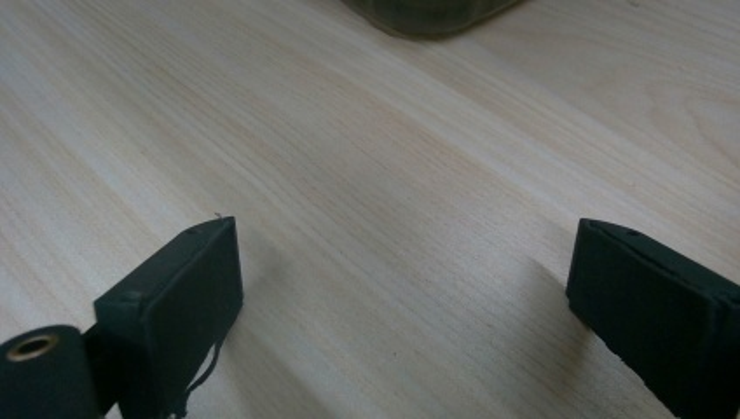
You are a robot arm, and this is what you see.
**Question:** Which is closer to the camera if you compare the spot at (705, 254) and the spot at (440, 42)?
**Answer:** the spot at (705, 254)

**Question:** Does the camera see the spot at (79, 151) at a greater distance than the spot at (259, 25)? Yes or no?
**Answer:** no

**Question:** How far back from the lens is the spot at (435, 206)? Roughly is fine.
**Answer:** 11 cm

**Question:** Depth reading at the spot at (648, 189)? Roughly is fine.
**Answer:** 12 cm

